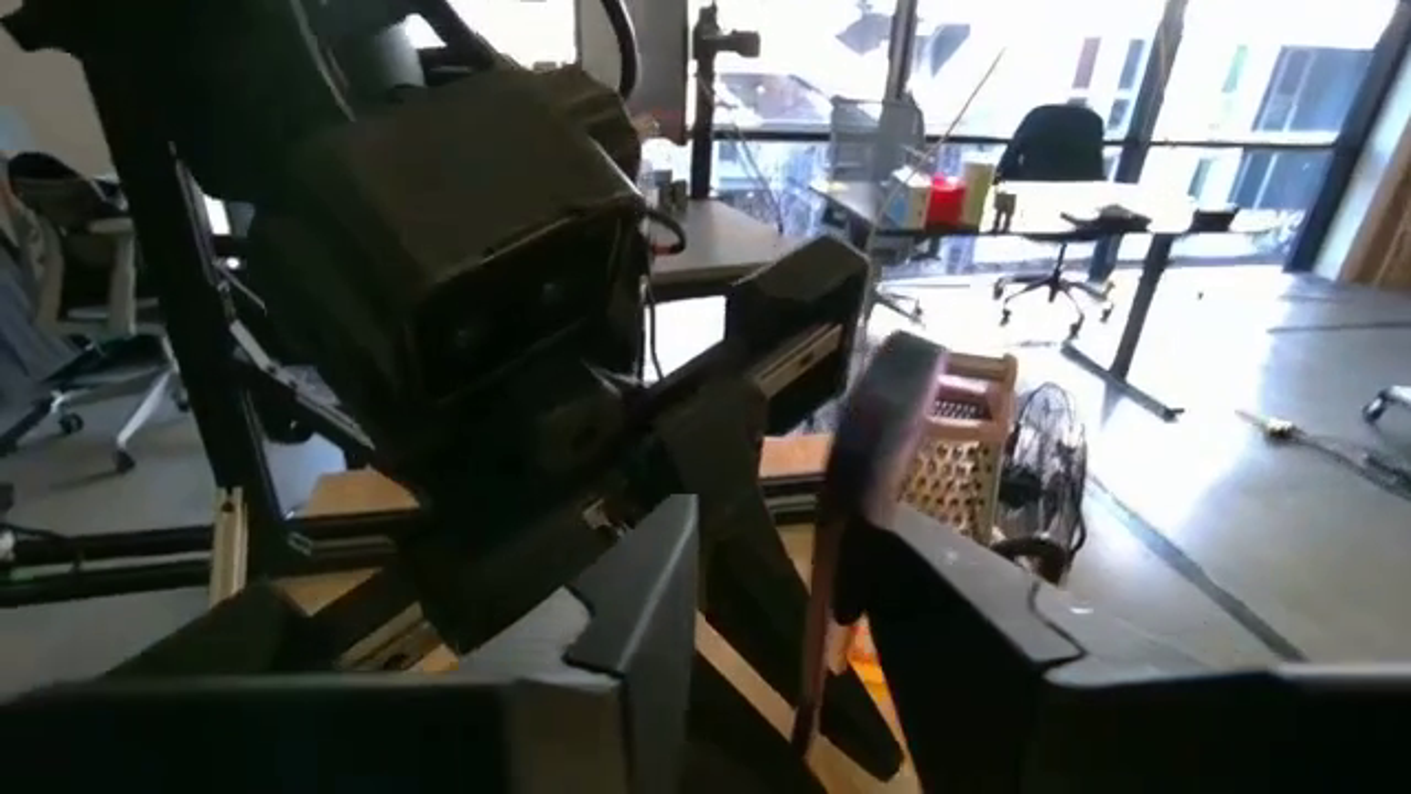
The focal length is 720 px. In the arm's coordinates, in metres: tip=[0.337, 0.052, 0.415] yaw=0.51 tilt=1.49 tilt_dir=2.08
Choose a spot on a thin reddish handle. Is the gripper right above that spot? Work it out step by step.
Thin reddish handle: pixel (816, 629)
Where the gripper would land: (774, 743)
Offset right in the picture ≈ 0.005 m
Offset up in the picture ≈ -0.005 m (measured in the arm's xy plane; from this camera angle, the point appears above the landing spot)
Picture right, in the arm's axes = (cos(yaw), sin(yaw)) = (cos(0.51), sin(0.51)) = (0.873, 0.488)
Picture up, in the arm's axes = (-sin(yaw), cos(yaw)) = (-0.488, 0.873)
Move = offset right * picture right + offset up * picture up = 0.005 * (0.873, 0.488) + (-0.005) * (-0.488, 0.873) = (0.007, -0.002) m
Goal = tip + move = (0.337, 0.052) + (0.007, -0.002) = (0.344, 0.050) m
Length of the move = sqrt(0.007^2 + (-0.002)^2) = 0.007 m
Lined up (within 0.02 m)? 0.007 < 0.02, so yes
